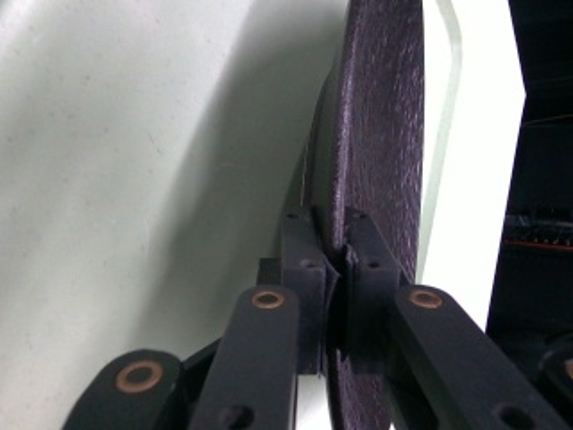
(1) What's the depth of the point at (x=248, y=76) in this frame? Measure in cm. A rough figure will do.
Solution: 15 cm
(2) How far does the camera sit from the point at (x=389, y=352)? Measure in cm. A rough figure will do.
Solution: 8 cm
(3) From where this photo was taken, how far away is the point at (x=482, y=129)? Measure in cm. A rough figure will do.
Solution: 42 cm
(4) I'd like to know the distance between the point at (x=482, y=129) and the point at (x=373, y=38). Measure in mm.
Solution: 311 mm
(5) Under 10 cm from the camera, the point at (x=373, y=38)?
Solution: no
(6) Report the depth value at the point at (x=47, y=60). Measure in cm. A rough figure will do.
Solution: 10 cm
